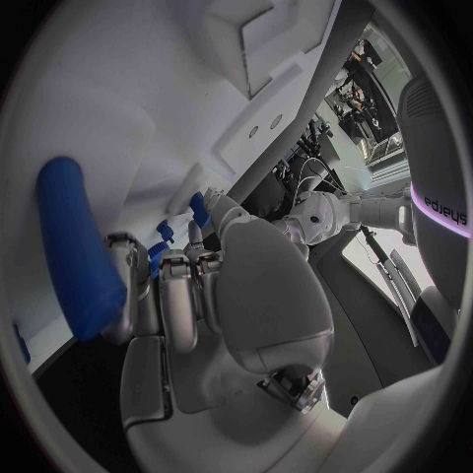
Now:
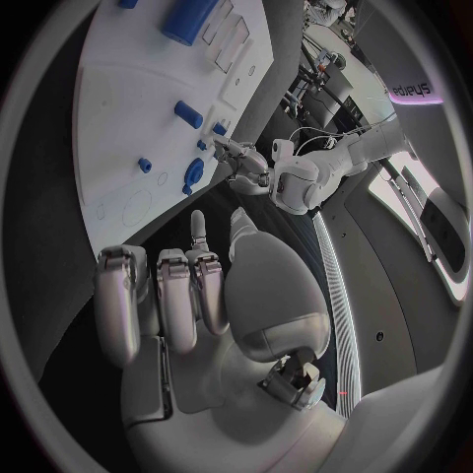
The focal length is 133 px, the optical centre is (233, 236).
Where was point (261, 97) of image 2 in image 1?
[264, 158]
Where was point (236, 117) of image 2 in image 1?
[231, 183]
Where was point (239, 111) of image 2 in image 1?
[238, 175]
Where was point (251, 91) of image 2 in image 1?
[260, 151]
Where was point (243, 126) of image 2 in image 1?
[235, 190]
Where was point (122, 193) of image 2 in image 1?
out of view
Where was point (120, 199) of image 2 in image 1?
out of view
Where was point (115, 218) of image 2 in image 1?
out of view
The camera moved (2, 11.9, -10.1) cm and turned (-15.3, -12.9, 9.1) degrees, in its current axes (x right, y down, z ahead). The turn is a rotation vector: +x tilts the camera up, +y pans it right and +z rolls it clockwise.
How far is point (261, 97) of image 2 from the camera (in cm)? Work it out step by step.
Same point in image 1: (264, 158)
Lens distortion: too large to triangulate
Depth ≈ 36.0 cm
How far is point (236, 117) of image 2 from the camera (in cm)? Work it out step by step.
Same point in image 1: (231, 183)
Lens distortion: too large to triangulate
Depth ≈ 30.5 cm
